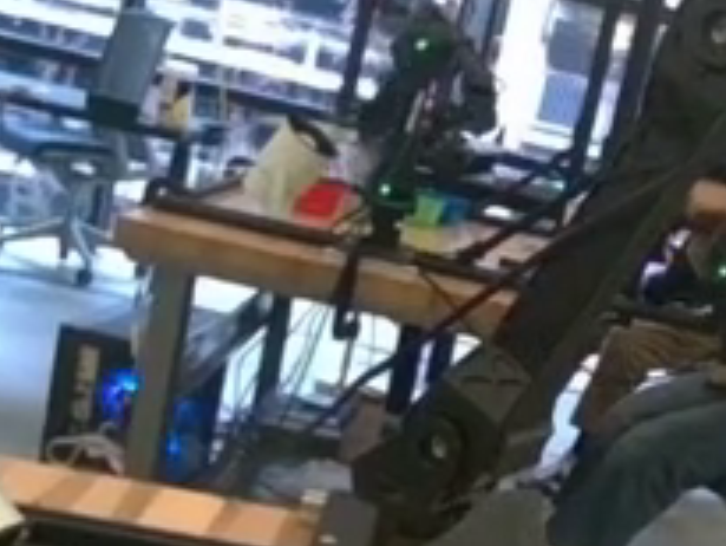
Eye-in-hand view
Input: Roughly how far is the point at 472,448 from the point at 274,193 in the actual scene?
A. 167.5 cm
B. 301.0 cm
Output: A
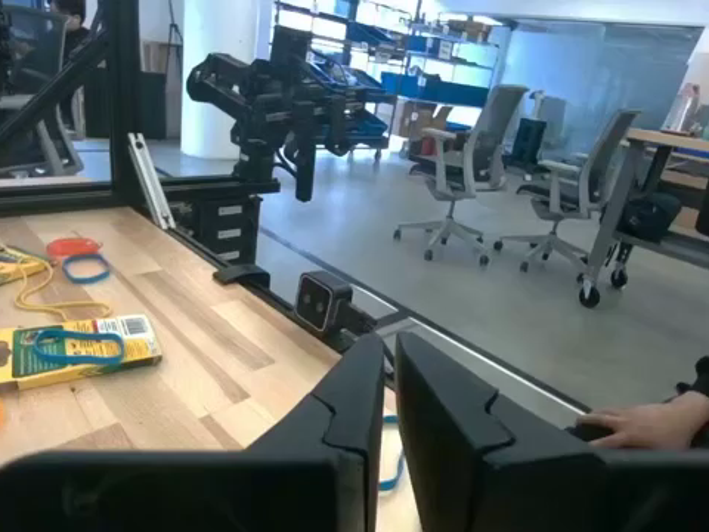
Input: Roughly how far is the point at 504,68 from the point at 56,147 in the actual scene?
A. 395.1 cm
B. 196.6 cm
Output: A
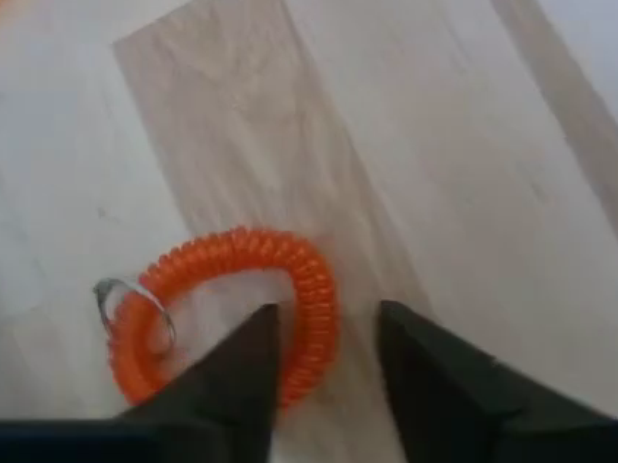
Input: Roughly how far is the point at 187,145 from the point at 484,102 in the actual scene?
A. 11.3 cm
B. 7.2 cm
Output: B
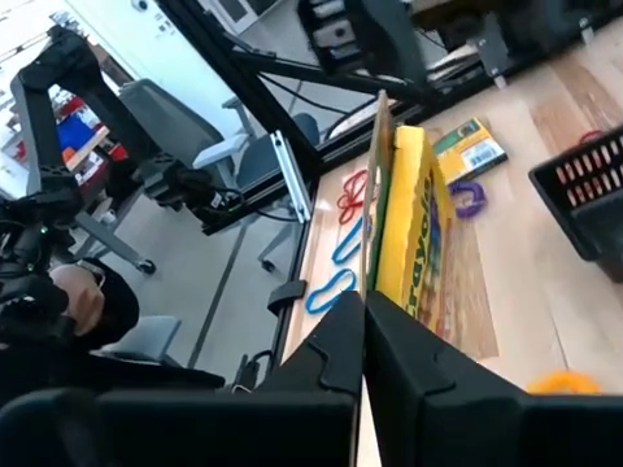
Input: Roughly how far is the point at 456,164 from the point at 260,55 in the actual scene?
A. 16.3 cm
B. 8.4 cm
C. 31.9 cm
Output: C
